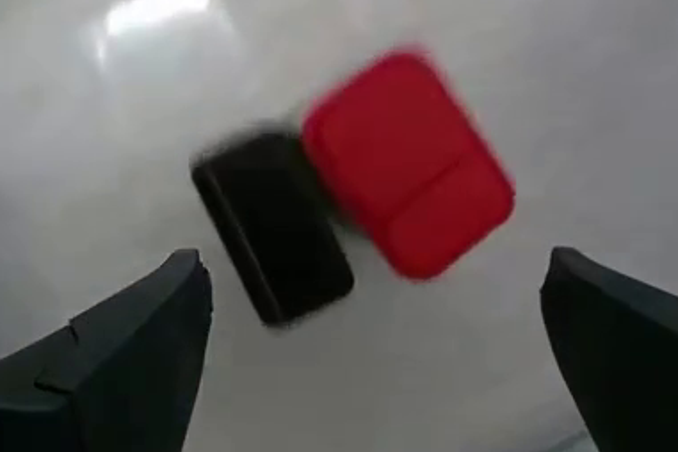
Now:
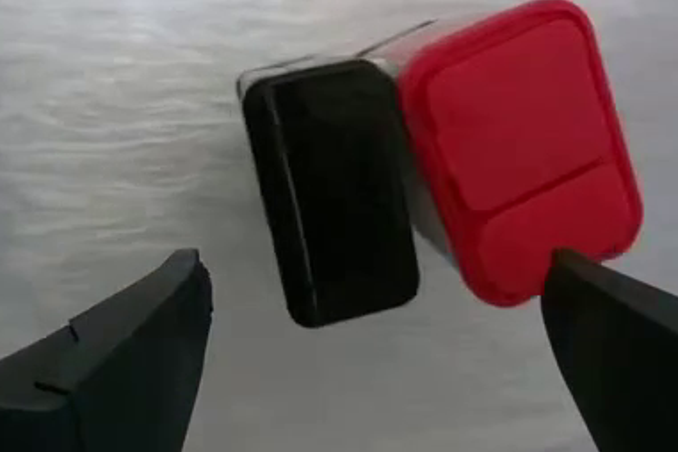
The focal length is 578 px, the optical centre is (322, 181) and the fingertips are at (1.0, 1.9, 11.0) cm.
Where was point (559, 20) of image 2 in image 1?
[404, 64]
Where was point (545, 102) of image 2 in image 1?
[410, 124]
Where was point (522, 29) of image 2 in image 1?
[376, 76]
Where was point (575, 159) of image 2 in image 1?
[446, 160]
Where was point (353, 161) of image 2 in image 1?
[276, 198]
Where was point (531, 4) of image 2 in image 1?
[382, 57]
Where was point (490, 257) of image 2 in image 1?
[402, 247]
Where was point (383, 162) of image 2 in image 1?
[302, 196]
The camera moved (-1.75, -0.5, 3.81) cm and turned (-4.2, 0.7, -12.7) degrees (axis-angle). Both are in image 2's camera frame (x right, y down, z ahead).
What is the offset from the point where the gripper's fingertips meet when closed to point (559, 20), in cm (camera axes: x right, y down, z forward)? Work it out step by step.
Same point in image 1: (404, 64)
Lens distortion: small
Without the rotation = (404, 64) rotated by (4.2, -0.7, 12.7) degrees = (427, 40)
Shift in x = 427 - 559 = -132 px
Pixels from centre = 427 - 322 = 105 px
Depth = (focal length * move right - pixels from centre * move ahead) / shift = (578 * (-1.75) - 105 * 3.81) / (-132) = (-1011.5 - 400.05) / (-132) = -1411.55 / (-132) = 10.7 cm
Right of the camera = (x - centre x) * depth / focal length = (559 - 322) * 10.7 / 578 = 4.4 cm
Down from the camera = (y - centre y) * depth / focal length = (20 - 181) * 10.7 / 578 = -3.0 cm
Offset = (right, down, depth) - fingertips = (4.4, -3.0, 10.7) - (1.0, 1.9, 11.0) = (3.4, -4.9, -0.3) cm
Between the fingers? no
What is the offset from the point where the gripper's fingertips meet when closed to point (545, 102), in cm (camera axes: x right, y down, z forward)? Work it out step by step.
Same point in image 1: (410, 124)
Lens distortion: small
Without the rotation = (410, 124) rotated by (4.2, -0.7, 12.7) degrees = (419, 102)
Shift in x = 419 - 545 = -126 px
Pixels from centre = 419 - 322 = 97 px
Depth = (focal length * move right - pixels from centre * move ahead) / shift = (578 * (-1.75) - 97 * 3.81) / (-126) = (-1011.5 - 369.57) / (-126) = -1381.07 / (-126) = 11.0 cm
Right of the camera = (x - centre x) * depth / focal length = (545 - 322) * 11.0 / 578 = 4.2 cm
Down from the camera = (y - centre y) * depth / focal length = (102 - 181) * 11.0 / 578 = -1.5 cm
Offset = (right, down, depth) - fingertips = (4.2, -1.5, 11.0) - (1.0, 1.9, 11.0) = (3.2, -3.4, 0.0) cm
Between the fingers? no
